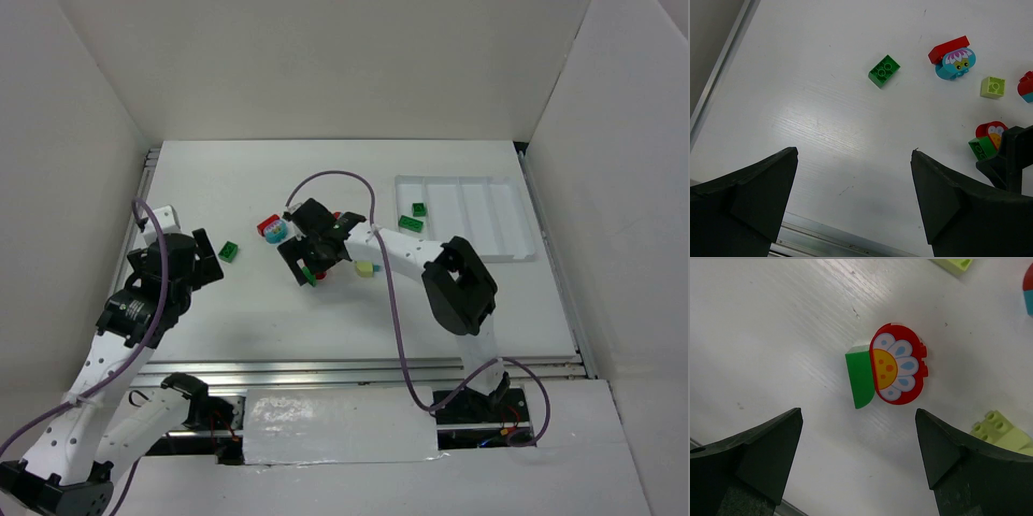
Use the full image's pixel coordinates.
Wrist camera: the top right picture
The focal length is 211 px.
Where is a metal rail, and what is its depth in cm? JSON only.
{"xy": [824, 235], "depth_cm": 34.7}
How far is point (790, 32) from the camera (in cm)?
38.0
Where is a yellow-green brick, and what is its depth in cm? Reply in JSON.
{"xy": [994, 87], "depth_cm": 37.9}
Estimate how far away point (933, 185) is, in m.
0.102
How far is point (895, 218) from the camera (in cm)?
35.3
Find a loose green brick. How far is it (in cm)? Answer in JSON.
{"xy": [884, 71], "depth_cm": 35.6}
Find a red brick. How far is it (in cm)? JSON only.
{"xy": [1027, 86], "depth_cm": 37.7}
